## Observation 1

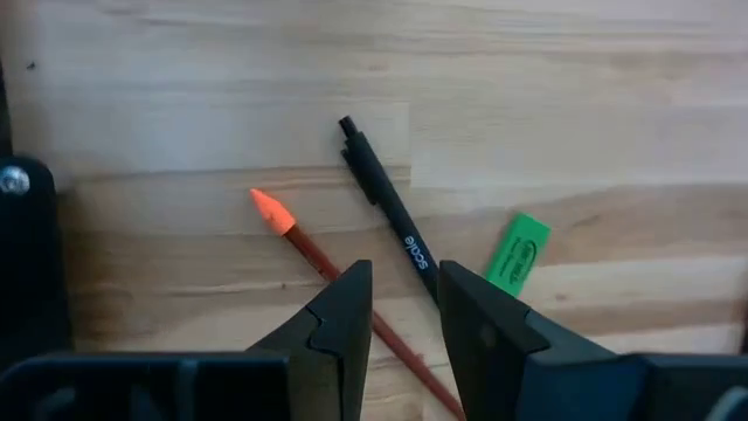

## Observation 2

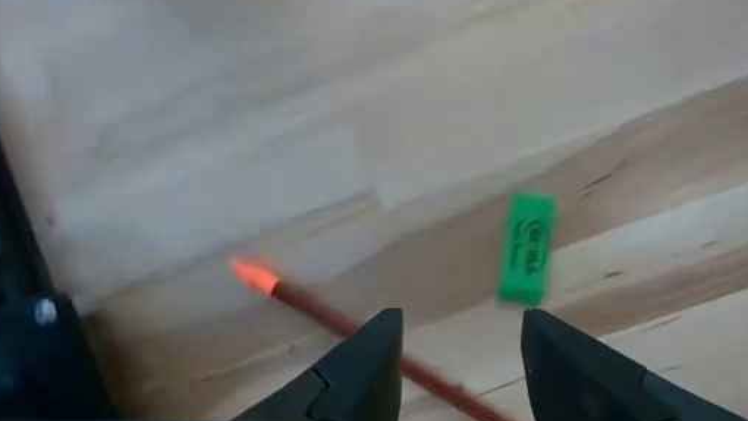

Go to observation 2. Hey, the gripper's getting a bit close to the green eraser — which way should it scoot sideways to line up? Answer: right
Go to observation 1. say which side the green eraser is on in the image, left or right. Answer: right
